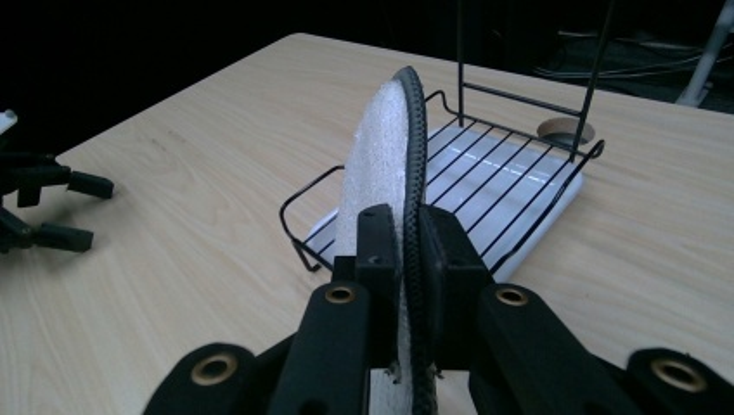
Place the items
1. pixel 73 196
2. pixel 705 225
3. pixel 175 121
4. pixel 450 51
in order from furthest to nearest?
pixel 450 51
pixel 175 121
pixel 73 196
pixel 705 225

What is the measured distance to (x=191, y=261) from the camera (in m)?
0.33

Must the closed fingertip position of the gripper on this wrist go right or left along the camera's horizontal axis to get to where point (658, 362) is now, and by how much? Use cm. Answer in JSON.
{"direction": "right", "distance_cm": 3.4}

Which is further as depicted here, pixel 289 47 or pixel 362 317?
pixel 289 47

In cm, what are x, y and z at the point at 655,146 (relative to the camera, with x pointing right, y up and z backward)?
(24.4, 5.2, -31.6)

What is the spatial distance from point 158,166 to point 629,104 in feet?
1.70

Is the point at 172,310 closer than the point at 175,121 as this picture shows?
Yes

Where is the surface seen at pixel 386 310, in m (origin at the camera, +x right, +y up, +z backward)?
(0.004, -0.021, -0.077)

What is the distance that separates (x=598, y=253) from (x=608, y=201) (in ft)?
0.17

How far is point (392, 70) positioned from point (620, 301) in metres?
0.39

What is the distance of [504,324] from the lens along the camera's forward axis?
0.06 m

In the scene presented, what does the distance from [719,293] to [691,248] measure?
0.03 m

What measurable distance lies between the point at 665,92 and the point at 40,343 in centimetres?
172.2

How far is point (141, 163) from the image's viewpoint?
1.549 feet

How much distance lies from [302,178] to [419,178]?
28.7 centimetres

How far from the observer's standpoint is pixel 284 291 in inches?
11.29

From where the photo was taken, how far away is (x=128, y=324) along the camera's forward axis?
295 mm

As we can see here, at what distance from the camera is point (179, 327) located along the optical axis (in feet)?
0.93

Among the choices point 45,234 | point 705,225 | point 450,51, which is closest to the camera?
point 705,225

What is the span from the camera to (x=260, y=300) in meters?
0.28

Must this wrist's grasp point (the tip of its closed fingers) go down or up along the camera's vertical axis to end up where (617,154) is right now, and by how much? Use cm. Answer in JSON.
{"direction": "up", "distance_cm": 5.1}

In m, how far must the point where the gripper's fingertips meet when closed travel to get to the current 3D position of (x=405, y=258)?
0.02

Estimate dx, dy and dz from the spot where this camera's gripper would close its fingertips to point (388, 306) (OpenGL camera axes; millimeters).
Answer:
(-4, -14, 36)

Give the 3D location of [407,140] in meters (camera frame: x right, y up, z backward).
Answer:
(0.013, 0.021, -0.119)

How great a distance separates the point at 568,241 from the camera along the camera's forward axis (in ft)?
0.88

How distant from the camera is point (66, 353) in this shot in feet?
0.94
